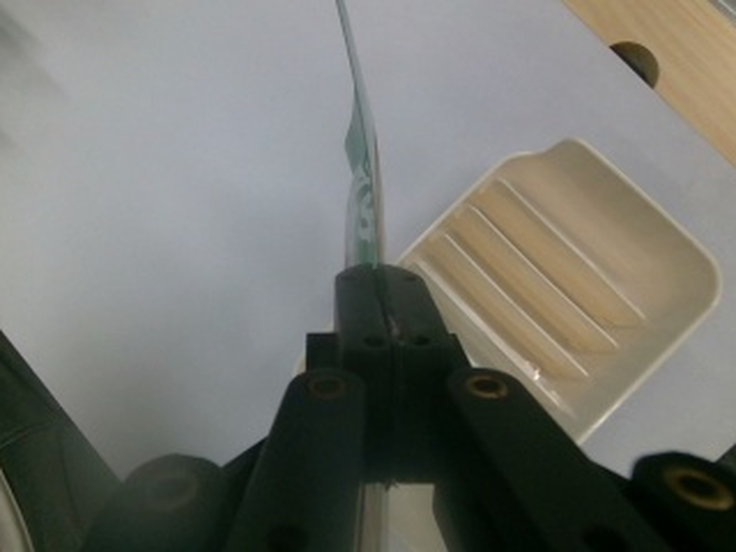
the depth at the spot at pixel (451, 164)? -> It's about 0.386 m away.
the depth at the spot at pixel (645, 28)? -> It's about 0.418 m away.
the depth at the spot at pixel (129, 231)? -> It's about 0.383 m away.
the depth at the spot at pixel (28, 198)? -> It's about 0.386 m away.
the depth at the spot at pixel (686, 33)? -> It's about 0.418 m away.
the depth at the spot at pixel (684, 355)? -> It's about 0.377 m away.
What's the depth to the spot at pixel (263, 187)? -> I'd estimate 0.384 m.
